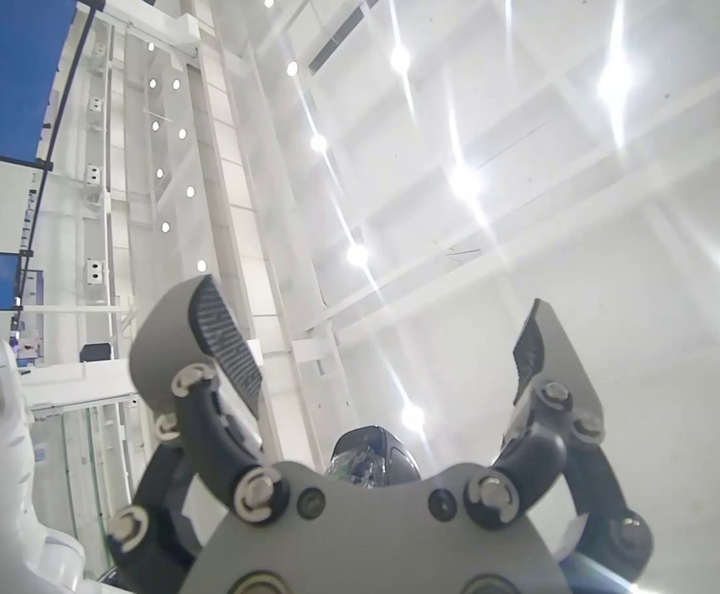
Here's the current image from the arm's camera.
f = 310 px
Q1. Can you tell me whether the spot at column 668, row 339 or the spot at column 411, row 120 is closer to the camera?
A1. the spot at column 668, row 339

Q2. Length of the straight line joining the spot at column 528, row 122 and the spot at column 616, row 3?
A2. roughly 1.60 m

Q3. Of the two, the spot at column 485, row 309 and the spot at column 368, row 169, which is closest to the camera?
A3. the spot at column 485, row 309

